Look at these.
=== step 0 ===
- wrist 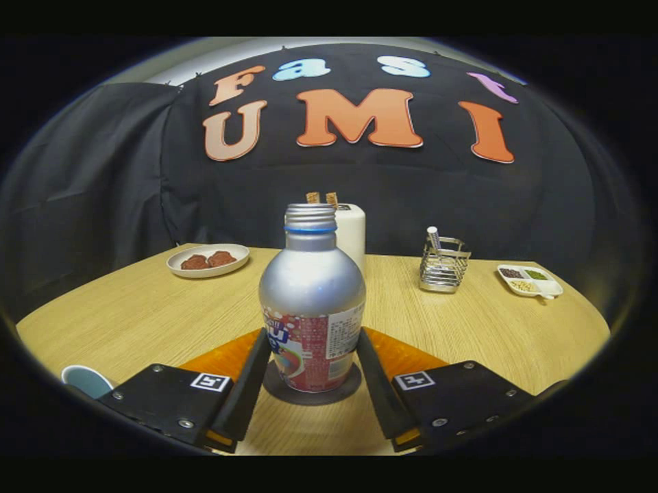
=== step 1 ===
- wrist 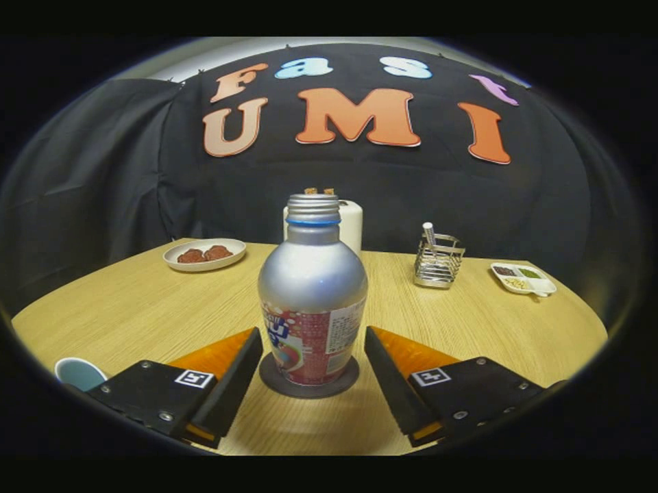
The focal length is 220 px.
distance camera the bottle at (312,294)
Approximately 106 millimeters

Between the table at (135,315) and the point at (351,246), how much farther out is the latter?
Approximately 163 millimeters

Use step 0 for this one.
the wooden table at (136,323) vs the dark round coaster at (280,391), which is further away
The wooden table

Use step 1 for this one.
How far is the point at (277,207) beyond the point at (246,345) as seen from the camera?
Approximately 574 millimeters

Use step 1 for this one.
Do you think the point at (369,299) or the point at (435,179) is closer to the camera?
The point at (369,299)

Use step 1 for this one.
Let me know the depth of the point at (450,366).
Approximately 75 millimeters

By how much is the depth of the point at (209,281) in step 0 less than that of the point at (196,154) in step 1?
312 millimeters

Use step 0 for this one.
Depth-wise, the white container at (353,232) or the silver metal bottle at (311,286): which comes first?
The silver metal bottle

